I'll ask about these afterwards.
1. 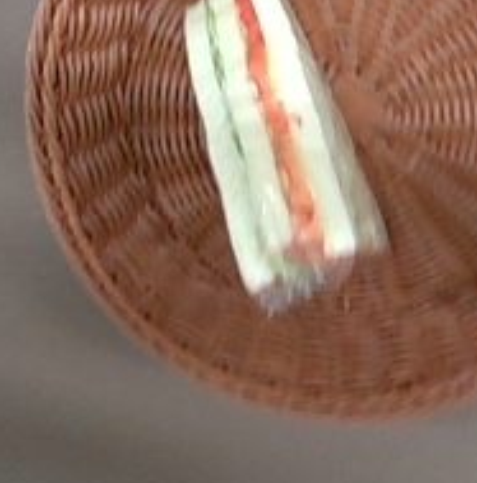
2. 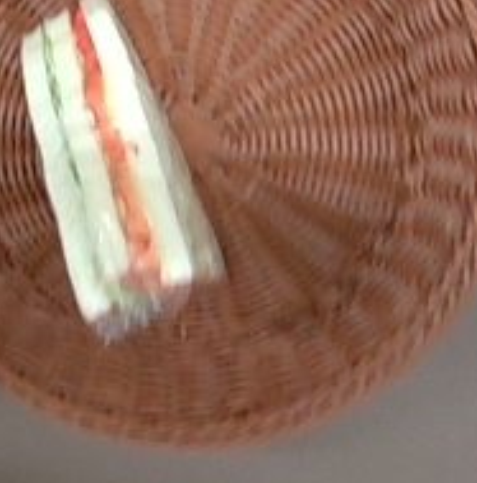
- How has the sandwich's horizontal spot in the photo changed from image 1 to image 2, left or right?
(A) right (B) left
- B
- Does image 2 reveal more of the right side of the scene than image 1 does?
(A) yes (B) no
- A
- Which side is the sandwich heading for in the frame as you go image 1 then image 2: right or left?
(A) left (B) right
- A
